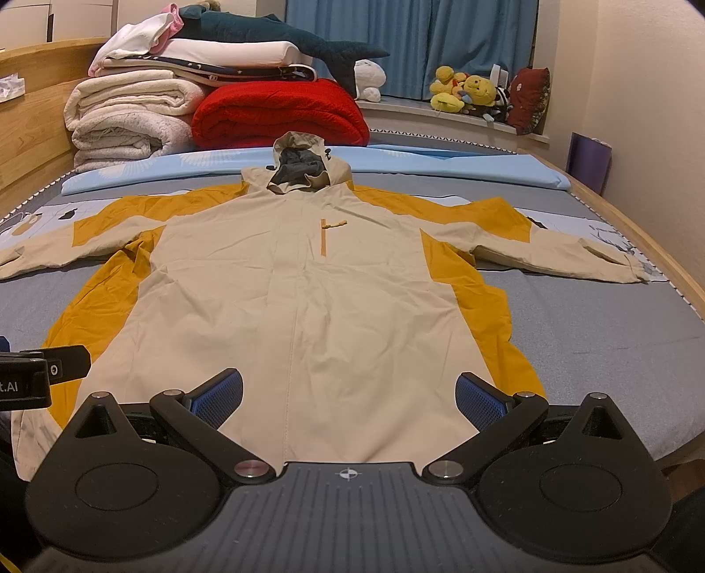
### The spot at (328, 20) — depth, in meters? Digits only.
1.515

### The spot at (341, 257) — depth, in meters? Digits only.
0.494

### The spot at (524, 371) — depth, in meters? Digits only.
0.305

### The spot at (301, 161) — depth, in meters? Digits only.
0.783

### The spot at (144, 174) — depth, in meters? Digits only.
0.804

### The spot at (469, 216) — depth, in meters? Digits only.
0.624

